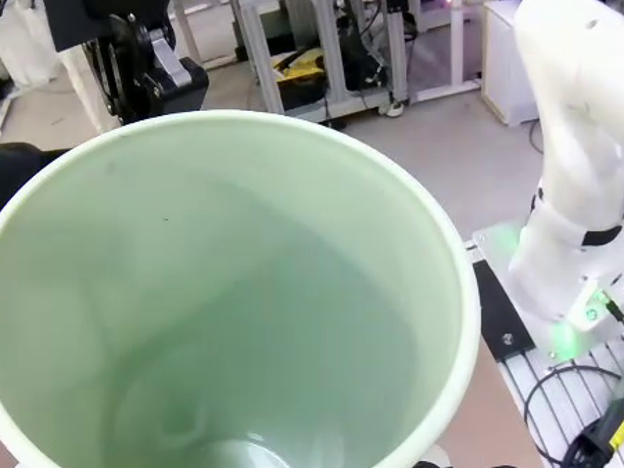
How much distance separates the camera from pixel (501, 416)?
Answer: Maybe 41.9 centimeters.
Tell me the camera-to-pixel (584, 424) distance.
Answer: Maybe 53.0 centimeters.
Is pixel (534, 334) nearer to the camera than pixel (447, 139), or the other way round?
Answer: Looks like pixel (534, 334).
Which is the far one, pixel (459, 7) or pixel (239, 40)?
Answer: Pixel (239, 40) is more distant.
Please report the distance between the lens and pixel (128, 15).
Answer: Its depth is about 23.2 centimeters.
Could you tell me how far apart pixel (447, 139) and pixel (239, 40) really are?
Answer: About 140.9 centimeters apart.
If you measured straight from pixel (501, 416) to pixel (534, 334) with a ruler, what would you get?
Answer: Roughly 23.8 centimeters.
